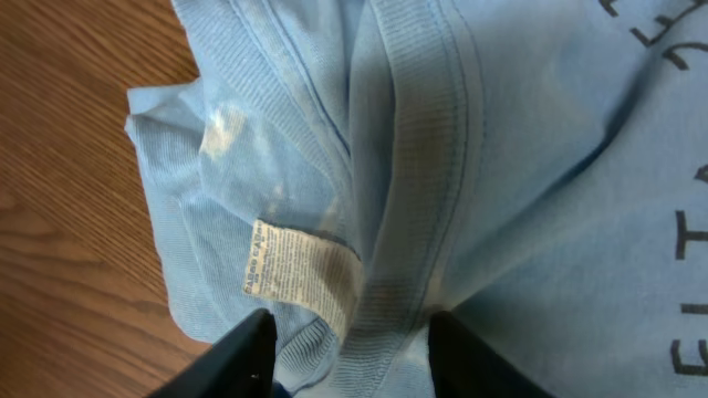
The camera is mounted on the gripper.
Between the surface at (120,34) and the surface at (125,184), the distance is 7 cm.
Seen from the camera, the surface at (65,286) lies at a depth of 21 cm.
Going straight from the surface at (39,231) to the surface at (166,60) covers 13 cm.
